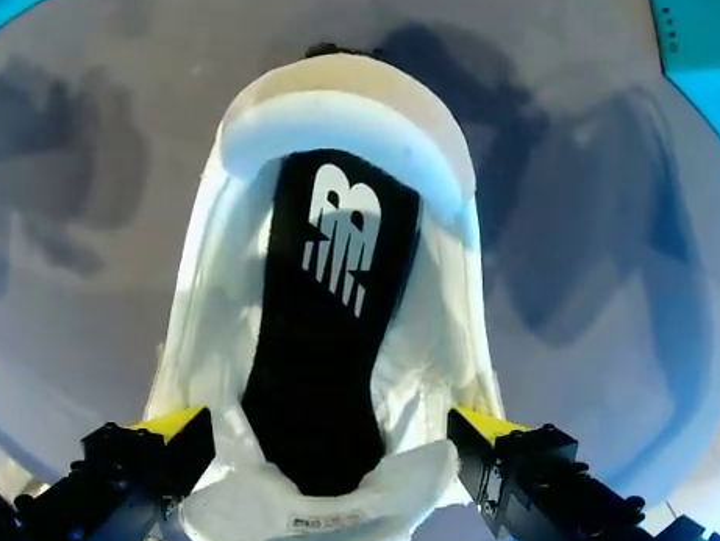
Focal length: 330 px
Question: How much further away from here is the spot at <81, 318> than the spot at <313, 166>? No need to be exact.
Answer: Estimated 5 centimetres.

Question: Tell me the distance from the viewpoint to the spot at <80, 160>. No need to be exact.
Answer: About 14 centimetres.

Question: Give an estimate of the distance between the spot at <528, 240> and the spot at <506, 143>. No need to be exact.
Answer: Best guess: 6 centimetres.

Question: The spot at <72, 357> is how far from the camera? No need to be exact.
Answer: Close to 19 centimetres.

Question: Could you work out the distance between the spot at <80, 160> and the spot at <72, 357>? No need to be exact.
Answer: Estimated: 16 centimetres.

